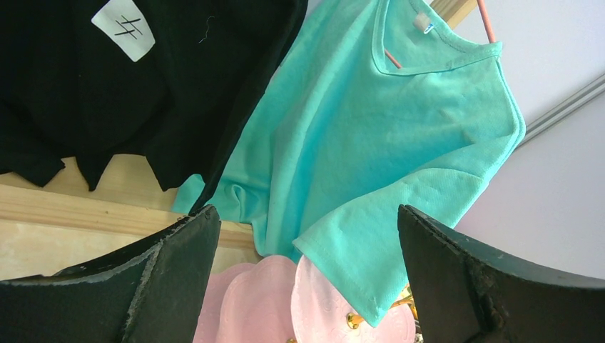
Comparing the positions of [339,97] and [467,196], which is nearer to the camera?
[467,196]

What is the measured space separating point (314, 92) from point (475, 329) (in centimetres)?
36.5

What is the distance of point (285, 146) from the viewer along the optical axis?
17.39 inches

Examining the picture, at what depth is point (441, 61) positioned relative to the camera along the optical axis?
0.989 feet

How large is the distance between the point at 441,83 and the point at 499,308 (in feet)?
0.796

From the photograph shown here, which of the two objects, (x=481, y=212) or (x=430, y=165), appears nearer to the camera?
(x=430, y=165)

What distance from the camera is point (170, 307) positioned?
0.096m

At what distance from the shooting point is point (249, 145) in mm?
558

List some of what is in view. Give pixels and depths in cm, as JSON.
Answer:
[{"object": "black hanging garment", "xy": [72, 107], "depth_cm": 33.1}]

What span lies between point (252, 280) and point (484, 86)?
30.0cm

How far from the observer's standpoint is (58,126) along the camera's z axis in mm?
352

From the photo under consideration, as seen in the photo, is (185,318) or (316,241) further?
(316,241)

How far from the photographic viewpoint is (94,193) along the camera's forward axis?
0.419 m

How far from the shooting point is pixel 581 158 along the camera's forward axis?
745mm

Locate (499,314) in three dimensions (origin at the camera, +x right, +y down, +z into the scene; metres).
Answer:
(0.044, 0.033, 0.070)

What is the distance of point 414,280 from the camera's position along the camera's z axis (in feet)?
0.411

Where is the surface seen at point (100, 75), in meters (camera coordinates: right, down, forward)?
(-0.209, -0.097, 0.308)

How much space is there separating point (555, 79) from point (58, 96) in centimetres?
99.6
